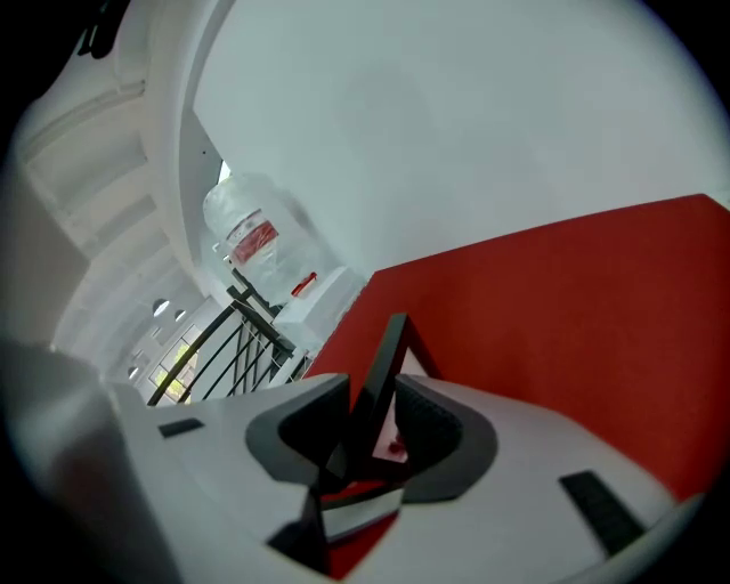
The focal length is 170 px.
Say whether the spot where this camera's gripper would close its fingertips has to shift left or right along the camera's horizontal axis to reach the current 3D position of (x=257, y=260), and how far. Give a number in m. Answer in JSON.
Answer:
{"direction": "left", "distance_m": 0.331}

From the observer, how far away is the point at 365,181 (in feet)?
1.481

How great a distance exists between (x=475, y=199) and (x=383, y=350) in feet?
1.429

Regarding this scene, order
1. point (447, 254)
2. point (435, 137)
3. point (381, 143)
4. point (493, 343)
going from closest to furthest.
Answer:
point (493, 343) < point (435, 137) < point (381, 143) < point (447, 254)

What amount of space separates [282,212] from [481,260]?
1.943 feet

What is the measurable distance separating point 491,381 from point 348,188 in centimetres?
57.3

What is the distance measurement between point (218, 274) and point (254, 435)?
15.946 ft

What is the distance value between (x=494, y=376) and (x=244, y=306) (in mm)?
2123

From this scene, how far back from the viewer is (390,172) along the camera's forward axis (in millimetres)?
405

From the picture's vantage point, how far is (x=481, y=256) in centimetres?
36.7

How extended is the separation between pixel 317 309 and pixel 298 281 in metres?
0.120

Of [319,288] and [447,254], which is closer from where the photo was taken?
[447,254]

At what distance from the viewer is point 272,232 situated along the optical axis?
464mm

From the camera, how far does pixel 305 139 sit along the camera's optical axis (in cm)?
42.1

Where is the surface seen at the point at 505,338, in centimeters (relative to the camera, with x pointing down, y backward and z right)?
(6.7, -20.3, 19.6)

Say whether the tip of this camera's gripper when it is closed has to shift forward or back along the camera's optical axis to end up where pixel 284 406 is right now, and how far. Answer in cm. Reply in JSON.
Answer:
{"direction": "back", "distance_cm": 4.7}

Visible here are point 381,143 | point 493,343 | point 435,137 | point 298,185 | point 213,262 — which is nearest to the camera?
point 493,343

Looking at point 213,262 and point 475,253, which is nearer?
point 475,253

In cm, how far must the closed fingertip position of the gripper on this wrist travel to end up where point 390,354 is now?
2.8

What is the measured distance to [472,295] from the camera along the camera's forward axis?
0.981ft

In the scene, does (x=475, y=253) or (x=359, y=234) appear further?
(x=359, y=234)

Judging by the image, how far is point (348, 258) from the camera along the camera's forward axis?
68.7 centimetres

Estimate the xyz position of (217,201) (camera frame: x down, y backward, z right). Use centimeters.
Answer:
(-27.3, -38.8, -45.8)

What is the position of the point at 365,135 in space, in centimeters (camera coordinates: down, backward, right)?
(-40.6, -35.8, -0.7)

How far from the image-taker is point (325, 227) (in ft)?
2.072

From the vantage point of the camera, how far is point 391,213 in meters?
0.485

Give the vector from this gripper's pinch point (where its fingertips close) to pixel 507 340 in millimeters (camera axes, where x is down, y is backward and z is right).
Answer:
(17, -93, 202)
